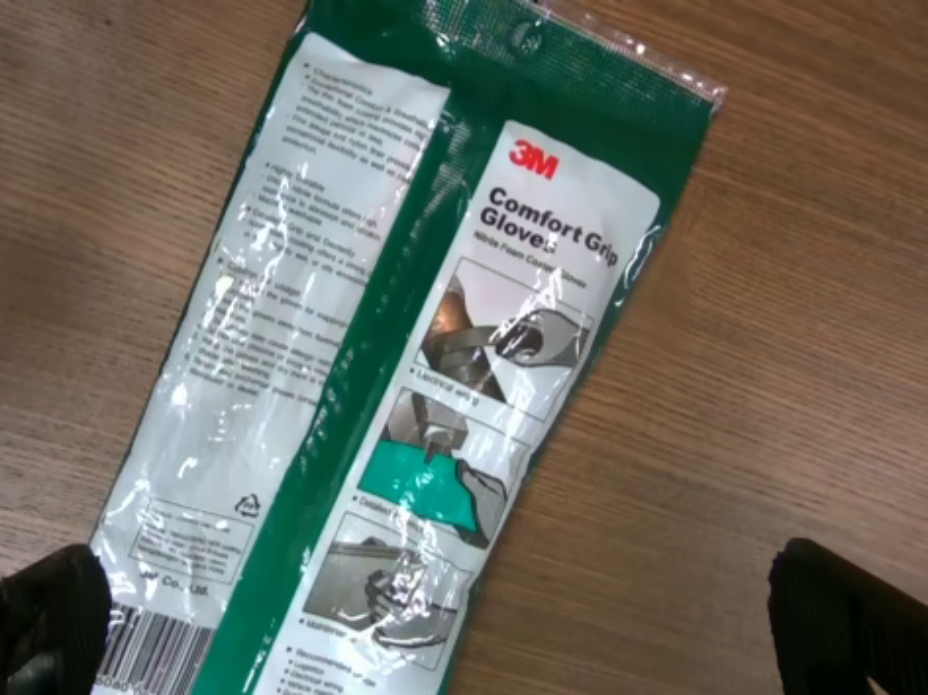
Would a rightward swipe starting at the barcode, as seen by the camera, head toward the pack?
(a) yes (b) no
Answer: a
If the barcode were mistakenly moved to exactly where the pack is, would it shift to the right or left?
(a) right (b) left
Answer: a
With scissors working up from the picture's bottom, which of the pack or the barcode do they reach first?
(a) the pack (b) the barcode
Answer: b
